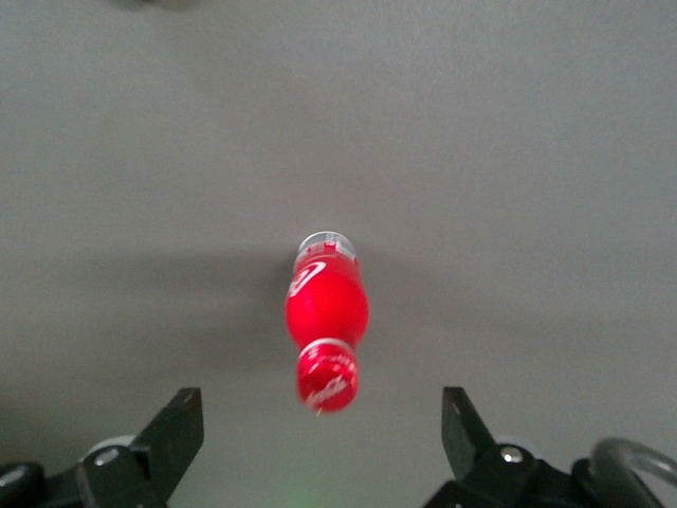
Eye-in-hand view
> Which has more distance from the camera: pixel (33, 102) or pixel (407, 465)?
Pixel (407, 465).
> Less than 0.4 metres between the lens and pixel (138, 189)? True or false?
True.
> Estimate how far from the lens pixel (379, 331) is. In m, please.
0.366 metres.
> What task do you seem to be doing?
Probably reaching to pick up the red bottle
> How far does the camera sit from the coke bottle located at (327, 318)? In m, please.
0.197 metres.
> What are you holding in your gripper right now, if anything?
Nothing, the gripper is empty
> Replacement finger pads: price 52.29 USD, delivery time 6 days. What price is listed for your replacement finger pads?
52.29 USD
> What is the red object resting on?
The red object is on a plain grey surface.
